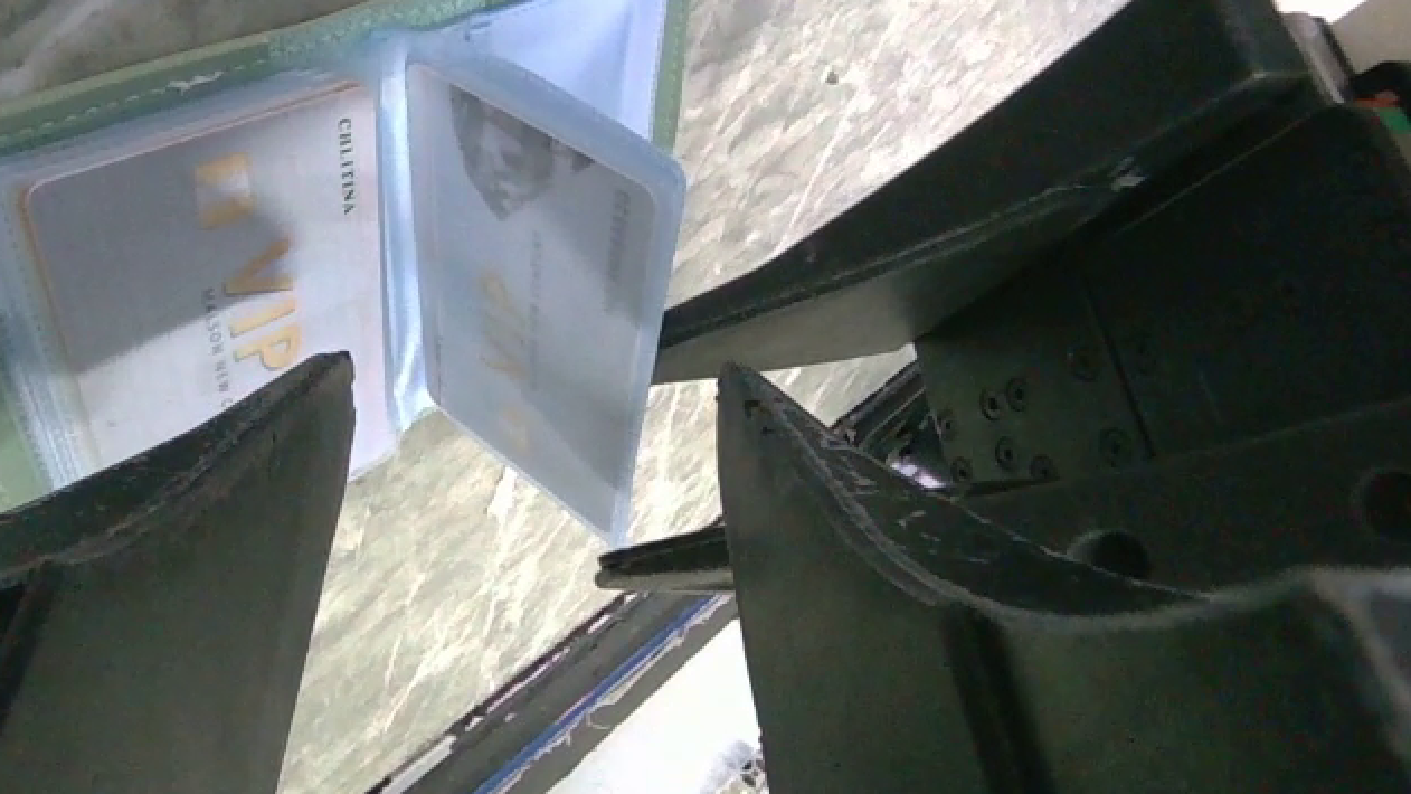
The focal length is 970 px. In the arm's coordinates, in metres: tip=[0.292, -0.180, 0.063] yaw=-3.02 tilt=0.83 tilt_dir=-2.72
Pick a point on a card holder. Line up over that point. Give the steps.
Card holder: pixel (571, 14)
Where the gripper would land: (361, 254)
Gap right in the image ~ 0.053 m
Gap up in the image ~ 0.029 m
Image right, in the arm's axes = (cos(yaw), sin(yaw)) = (cos(-3.02), sin(-3.02)) = (-0.993, -0.121)
Image up, in the arm's axes = (-sin(yaw), cos(yaw)) = (0.121, -0.993)
Move = gap right * image right + gap up * image up = 0.053 * (-0.993, -0.121) + 0.029 * (0.121, -0.993) = (-0.049, -0.035) m
New position = tip + move = (0.292, -0.180) + (-0.049, -0.035) = (0.243, -0.215) m
Length of the move = sqrt((-0.049)**2 + (-0.035)**2) = 0.060 m
Lined up already (within 0.02 m)? 0.060 >= 0.02, so no
